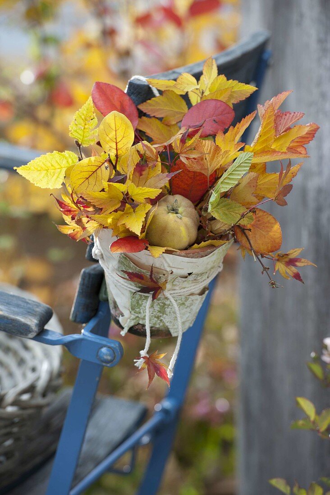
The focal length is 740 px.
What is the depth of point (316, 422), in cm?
100.1
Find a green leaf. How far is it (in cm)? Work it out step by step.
Pixel: (48, 169)
Edge pixels: (23, 177), (77, 159)
Apparent span = √((77 − 23)² + (177 − 159)²) = 57 px
Actual span ≈ 6.7 cm
Depth = focal length × actual span ÷ apparent span = 740 × 6.7 ÷ 57 = 87.0 cm
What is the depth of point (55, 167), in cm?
87.9
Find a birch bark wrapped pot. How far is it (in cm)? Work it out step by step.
Pixel: (165, 268)
Edge pixels: (107, 288), (221, 270)
Apparent span = √((221 − 107)² + (288 − 270)²) = 115 px
Actual span ≈ 14.5 cm
Depth = focal length × actual span ÷ apparent span = 740 × 14.5 ÷ 115 = 93.3 cm
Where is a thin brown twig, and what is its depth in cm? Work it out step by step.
Pixel: (259, 259)
Edge pixels: (239, 225), (275, 287)
Apparent span = √((275 − 239)² + (287 − 225)²) = 72 px
Actual span ≈ 8.6 cm
Depth = focal length × actual span ÷ apparent span = 740 × 8.6 ÷ 72 = 88.4 cm
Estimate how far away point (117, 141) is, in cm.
87.6
